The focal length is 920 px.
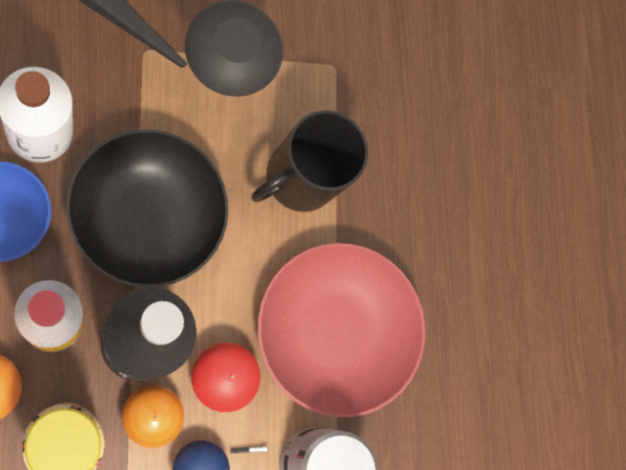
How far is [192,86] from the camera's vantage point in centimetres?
99.8

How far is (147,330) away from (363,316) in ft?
1.28

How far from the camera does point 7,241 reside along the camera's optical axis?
0.92 metres

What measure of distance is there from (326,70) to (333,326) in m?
0.29

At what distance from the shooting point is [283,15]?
103.8 centimetres

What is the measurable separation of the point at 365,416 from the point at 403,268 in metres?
0.17

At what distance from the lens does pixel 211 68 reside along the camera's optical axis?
85.8 cm

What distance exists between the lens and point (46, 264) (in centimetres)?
93.1

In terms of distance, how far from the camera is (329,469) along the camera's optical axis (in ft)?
2.81

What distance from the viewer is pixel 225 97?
1.00 meters

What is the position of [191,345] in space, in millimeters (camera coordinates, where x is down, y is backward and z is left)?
(91, -759, 101)

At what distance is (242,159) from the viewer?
39.29 inches

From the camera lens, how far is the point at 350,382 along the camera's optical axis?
0.98m

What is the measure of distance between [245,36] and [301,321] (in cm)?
30.6

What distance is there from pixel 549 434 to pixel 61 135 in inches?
24.21

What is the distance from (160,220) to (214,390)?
7.51 inches

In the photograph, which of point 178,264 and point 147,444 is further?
point 178,264

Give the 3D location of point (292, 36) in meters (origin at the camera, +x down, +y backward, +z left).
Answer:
(-0.223, -1.037, 0.023)

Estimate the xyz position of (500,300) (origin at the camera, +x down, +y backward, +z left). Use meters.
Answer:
(0.073, -1.045, -0.210)
